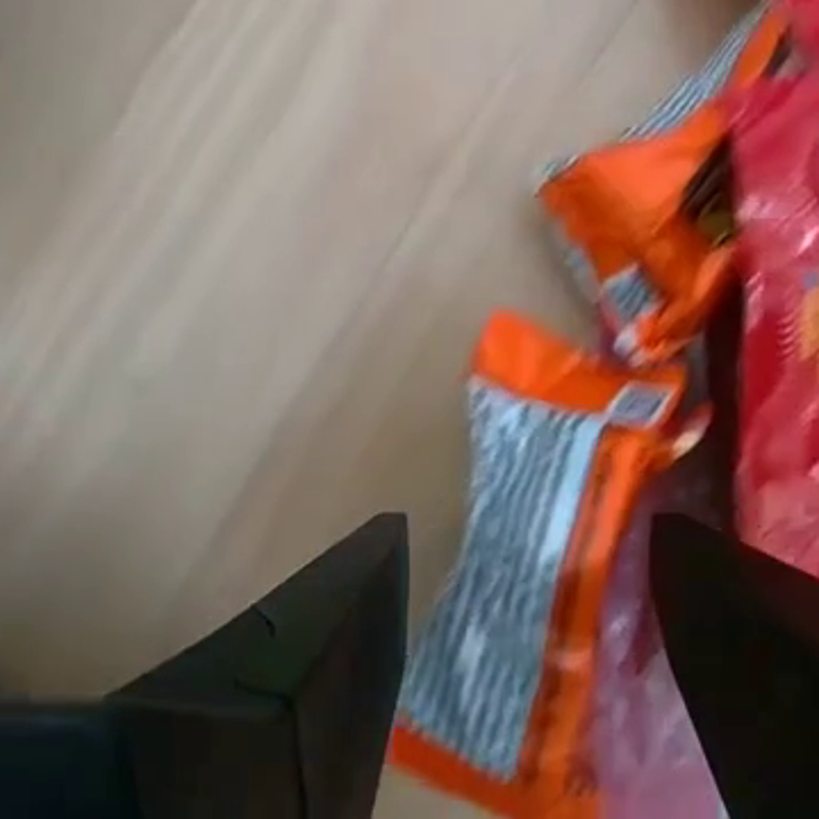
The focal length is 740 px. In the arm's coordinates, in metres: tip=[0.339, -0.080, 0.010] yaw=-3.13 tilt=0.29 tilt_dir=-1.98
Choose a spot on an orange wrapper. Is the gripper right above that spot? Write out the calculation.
Orange wrapper: pixel (522, 578)
Going straight down, the gripper lands at: (540, 544)
Offset right in the image ≈ -0.003 m
Offset up in the image ≈ -0.005 m
Image right, in the arm's axes = (cos(yaw), sin(yaw)) = (cos(-3.13), sin(-3.13)) = (-1.000, -0.012)
Image up, in the arm's axes = (-sin(yaw), cos(yaw)) = (0.012, -1.000)
Move = offset right * image right + offset up * image up = -0.003 * (-1.000, -0.012) + (-0.005) * (0.012, -1.000) = (0.003, 0.005) m
Goal = tip + move = (0.339, -0.080) + (0.003, 0.005) = (0.342, -0.075) m
Distance to move = sqrt(0.003^2 + 0.005^2) = 0.006 m
Lined up (within 0.02 m)? 0.006 < 0.02, so yes
